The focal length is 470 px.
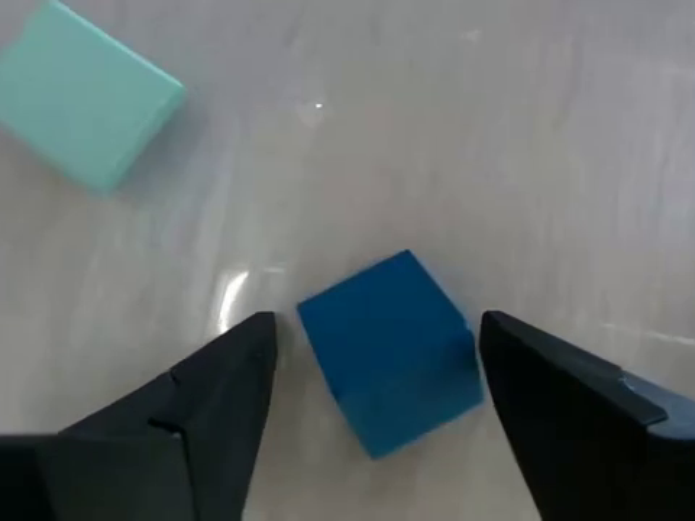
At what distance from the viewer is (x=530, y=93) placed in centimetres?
11.8

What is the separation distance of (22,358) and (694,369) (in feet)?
0.528

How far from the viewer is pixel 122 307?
11.1 cm

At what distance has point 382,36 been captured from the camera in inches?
4.69

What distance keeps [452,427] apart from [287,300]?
5.0 centimetres

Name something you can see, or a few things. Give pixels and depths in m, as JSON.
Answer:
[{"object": "mint cube", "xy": [77, 93], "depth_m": 0.097}, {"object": "blue cube", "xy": [391, 355], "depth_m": 0.100}]

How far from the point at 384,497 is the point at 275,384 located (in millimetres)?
37

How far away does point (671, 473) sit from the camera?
55 mm

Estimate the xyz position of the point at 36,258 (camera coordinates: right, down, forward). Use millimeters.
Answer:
(-74, -1, 110)

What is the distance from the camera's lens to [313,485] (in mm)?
111

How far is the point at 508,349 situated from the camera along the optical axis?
0.304ft

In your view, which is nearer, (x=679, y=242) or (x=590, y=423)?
(x=590, y=423)

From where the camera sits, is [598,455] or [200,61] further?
[200,61]

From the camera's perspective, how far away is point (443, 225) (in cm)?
11.4

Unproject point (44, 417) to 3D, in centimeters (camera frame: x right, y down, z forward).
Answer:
(-7.1, 3.7, 10.9)

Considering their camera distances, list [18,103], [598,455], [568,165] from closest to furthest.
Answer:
1. [598,455]
2. [18,103]
3. [568,165]

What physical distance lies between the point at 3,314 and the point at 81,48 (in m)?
0.064

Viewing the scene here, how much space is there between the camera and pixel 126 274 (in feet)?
0.366
